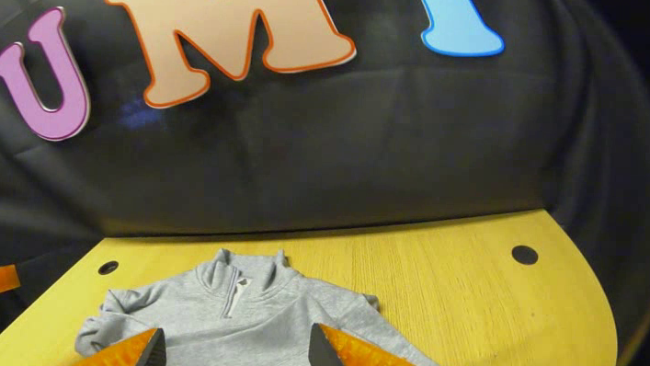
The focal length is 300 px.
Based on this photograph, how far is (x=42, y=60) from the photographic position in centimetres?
32.1

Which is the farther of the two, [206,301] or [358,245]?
[358,245]

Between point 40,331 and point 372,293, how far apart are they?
605mm

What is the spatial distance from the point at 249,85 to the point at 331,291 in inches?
15.22

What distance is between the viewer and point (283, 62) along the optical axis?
0.446 m

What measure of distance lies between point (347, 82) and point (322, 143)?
129 mm

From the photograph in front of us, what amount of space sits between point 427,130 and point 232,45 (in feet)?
1.194

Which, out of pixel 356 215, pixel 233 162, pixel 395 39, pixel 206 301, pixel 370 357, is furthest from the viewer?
pixel 356 215

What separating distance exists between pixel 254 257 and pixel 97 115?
445 mm

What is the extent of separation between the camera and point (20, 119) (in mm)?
358

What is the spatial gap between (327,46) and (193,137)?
29.9cm

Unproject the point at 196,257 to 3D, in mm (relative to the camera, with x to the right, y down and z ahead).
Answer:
(-253, 169, 530)

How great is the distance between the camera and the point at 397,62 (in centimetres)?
45.5

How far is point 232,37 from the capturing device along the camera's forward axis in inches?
16.37

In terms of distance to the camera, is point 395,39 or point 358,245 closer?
point 395,39

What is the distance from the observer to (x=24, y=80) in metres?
0.321

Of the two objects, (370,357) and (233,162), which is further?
(233,162)

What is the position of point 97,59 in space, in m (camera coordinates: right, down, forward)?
(-0.388, -0.284, 0.381)

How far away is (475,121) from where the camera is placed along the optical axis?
489 mm

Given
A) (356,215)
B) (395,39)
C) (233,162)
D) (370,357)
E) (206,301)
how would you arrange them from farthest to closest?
(356,215) → (233,162) → (395,39) → (206,301) → (370,357)

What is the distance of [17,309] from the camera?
470 mm

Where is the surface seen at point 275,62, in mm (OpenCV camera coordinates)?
(-67, -226, 444)

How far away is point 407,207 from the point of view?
22.16 inches
